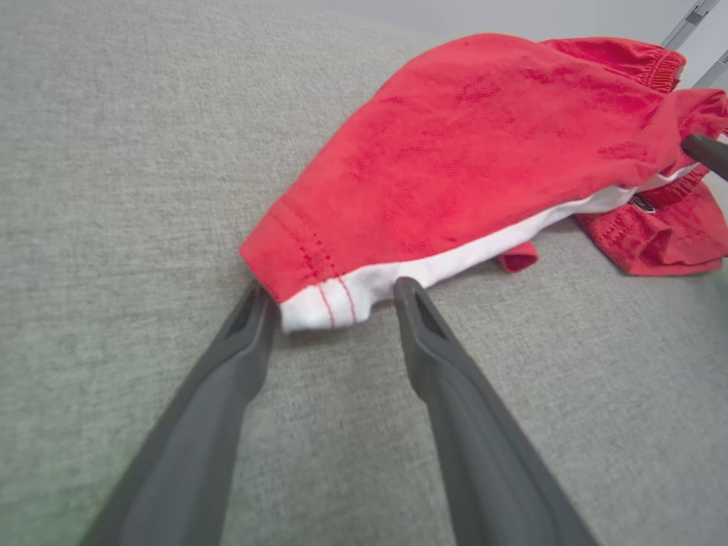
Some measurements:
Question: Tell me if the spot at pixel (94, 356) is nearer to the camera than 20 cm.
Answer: yes

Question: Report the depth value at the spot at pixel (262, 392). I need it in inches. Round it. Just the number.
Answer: 4

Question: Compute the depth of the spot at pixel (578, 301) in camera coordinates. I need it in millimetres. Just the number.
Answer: 155

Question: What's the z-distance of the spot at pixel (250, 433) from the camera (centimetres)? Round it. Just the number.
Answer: 9

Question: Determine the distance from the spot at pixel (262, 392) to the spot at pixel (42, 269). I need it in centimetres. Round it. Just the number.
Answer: 6

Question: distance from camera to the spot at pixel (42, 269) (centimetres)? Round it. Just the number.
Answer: 9

